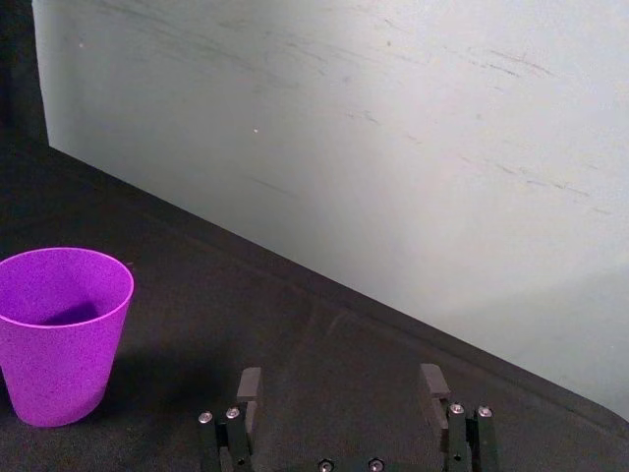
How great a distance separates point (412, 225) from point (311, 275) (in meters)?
0.318

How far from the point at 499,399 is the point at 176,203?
2.279 ft

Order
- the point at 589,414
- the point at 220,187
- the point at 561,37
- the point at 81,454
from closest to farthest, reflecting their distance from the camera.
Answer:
the point at 81,454
the point at 589,414
the point at 561,37
the point at 220,187

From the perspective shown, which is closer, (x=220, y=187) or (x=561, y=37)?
(x=561, y=37)

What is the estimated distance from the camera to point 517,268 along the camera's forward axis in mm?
651

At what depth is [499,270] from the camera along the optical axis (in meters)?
0.662

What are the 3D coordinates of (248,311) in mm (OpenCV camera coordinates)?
(-61, 69, 358)

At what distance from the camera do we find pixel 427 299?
72.3 cm

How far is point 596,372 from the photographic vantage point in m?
0.676

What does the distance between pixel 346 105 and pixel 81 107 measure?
0.577 m

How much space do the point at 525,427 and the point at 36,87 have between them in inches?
36.02

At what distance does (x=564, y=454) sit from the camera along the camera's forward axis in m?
0.326

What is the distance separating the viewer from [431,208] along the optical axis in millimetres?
658

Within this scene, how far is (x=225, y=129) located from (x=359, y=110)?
0.836ft

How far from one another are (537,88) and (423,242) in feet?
0.949

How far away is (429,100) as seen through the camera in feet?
1.967

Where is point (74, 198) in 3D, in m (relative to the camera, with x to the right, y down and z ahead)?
(-0.253, -0.041, 0.405)

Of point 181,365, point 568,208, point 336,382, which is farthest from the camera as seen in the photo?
point 568,208

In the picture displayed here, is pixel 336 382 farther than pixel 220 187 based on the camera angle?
No

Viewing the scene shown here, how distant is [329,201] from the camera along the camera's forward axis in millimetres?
710

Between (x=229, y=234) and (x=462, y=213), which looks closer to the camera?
(x=229, y=234)

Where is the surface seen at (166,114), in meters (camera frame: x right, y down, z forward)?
(-0.287, -0.238, 0.752)

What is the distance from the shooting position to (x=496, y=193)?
0.618 metres
